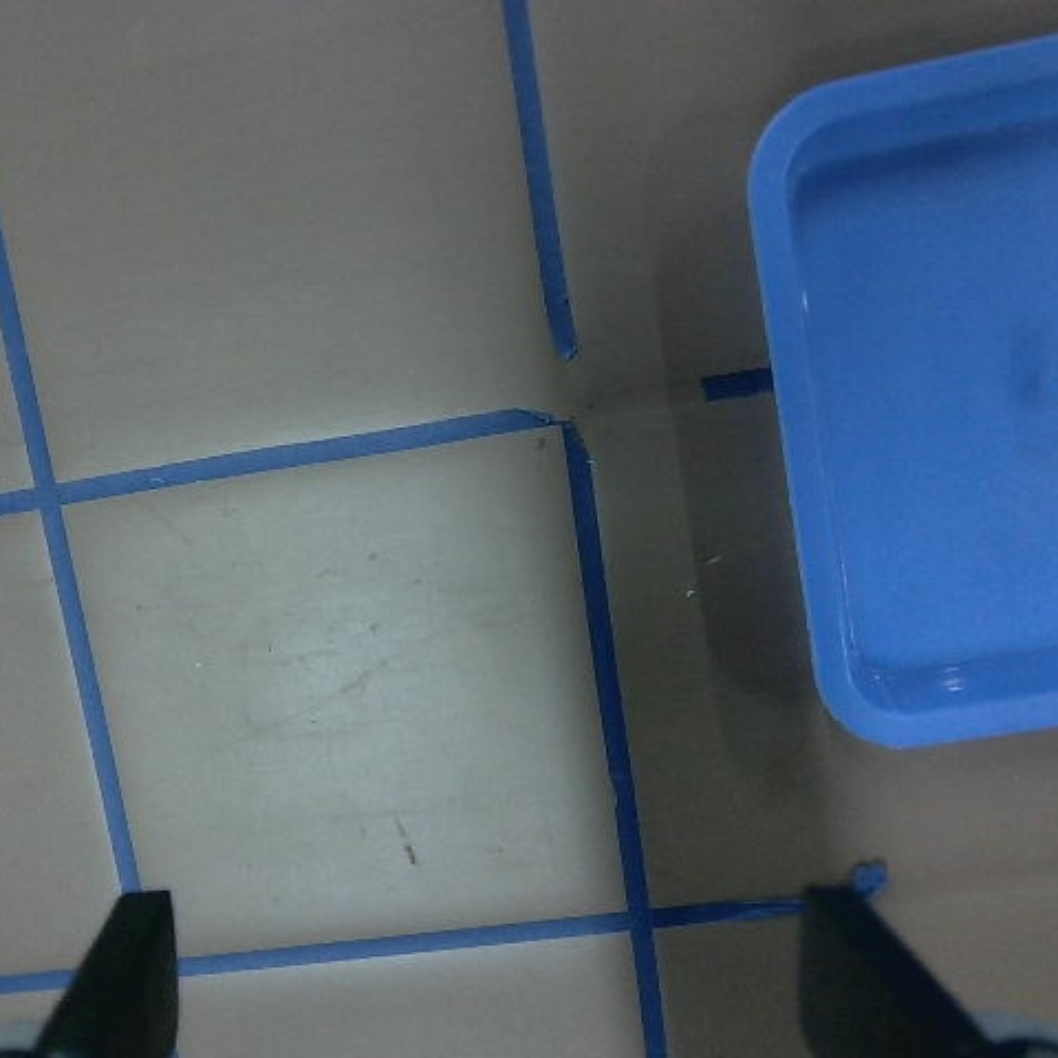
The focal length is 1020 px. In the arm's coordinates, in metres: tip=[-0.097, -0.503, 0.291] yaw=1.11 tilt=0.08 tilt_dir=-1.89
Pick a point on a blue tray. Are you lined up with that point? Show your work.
Blue tray: pixel (933, 197)
Spot straight below the gripper: (501, 576)
Error right in the picture ≈ 0.177 m
Error up in the picture ≈ 0.156 m
Picture right, in the arm's axes = (cos(yaw), sin(yaw)) = (cos(1.11), sin(1.11)) = (0.445, 0.896)
Picture up, in the arm's axes = (-sin(yaw), cos(yaw)) = (-0.896, 0.445)
Move = error right × picture right + error up × picture up = 0.177 × (0.445, 0.896) + 0.156 × (-0.896, 0.445) = (-0.061, 0.228) m
New position = tip + move = (-0.097, -0.503) + (-0.061, 0.228) = (-0.158, -0.275) m
Length of the move = √((-0.061)² + 0.228²) = 0.236 m
Lined up (within 0.02 m)? 0.236 ≥ 0.02, so no
